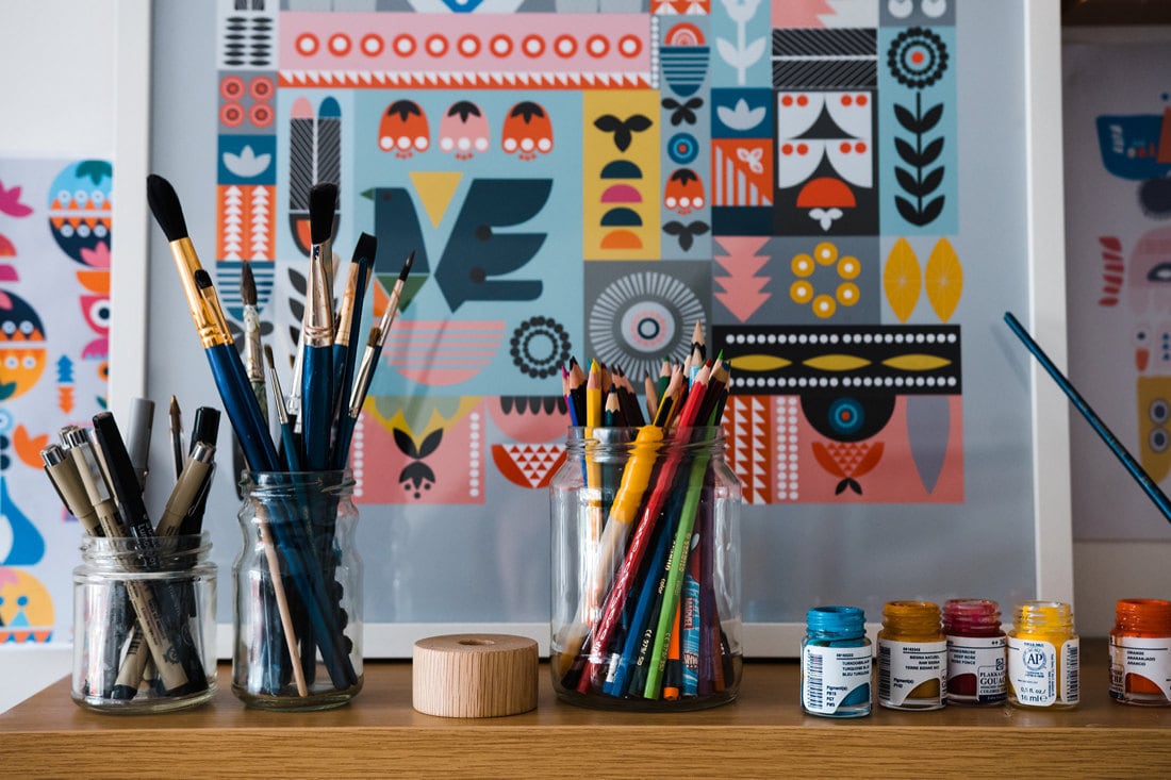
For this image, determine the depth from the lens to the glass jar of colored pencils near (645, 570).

The depth is 74.7 centimetres.

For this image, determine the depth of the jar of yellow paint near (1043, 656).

The depth is 73.8 centimetres.

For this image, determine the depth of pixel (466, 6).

The depth is 90.2 centimetres.

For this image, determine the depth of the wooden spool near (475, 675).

The depth is 73.1 centimetres.

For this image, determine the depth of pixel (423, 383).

The depth is 89.2 centimetres.

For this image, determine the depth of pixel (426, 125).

The depth is 90.0 centimetres.

